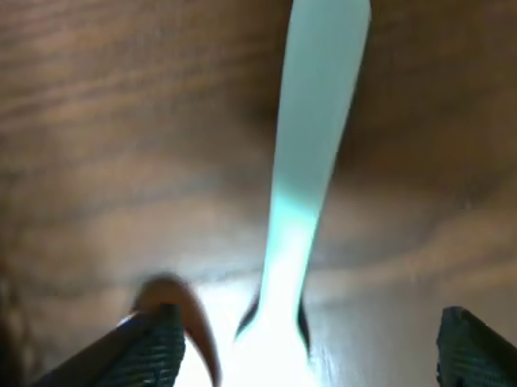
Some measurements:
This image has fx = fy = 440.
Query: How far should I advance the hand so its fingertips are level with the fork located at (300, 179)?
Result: Roughly 2.1 inches ahead of the tips.
